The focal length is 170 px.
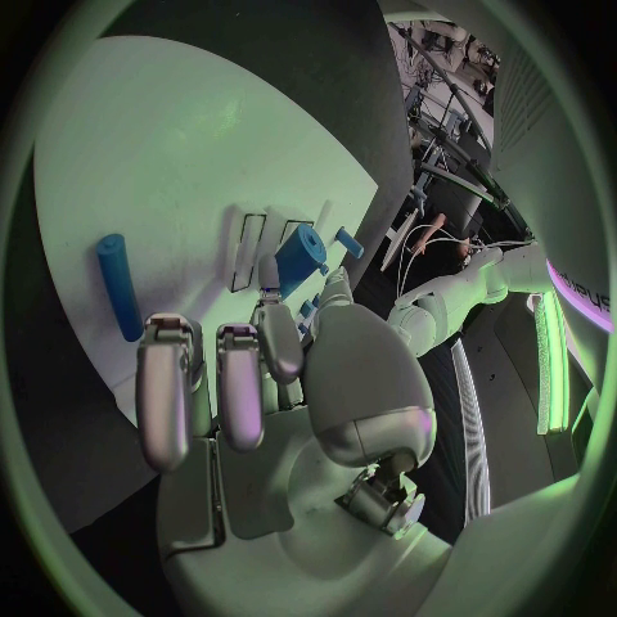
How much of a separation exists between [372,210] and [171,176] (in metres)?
0.353

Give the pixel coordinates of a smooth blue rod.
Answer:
[120, 284]

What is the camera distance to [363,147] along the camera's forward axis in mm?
167

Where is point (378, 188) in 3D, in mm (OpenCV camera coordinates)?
(141, -182, 279)

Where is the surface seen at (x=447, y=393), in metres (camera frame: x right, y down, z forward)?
(1.727, 0.823, 1.550)

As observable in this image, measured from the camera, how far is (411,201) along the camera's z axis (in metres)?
1.231

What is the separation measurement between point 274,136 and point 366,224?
308mm

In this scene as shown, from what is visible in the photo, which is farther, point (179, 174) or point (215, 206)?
point (215, 206)

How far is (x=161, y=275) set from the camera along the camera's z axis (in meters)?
0.084

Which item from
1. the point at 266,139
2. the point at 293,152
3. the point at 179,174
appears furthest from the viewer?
the point at 293,152

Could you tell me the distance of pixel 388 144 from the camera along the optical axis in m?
0.208

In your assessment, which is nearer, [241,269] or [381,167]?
[241,269]

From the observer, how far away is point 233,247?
11.4 centimetres

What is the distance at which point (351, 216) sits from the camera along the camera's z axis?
0.826ft

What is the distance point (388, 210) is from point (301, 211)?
40.4 centimetres

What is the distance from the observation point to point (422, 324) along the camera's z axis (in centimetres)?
27.3

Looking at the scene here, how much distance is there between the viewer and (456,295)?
28.7cm

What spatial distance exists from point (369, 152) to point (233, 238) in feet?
0.656
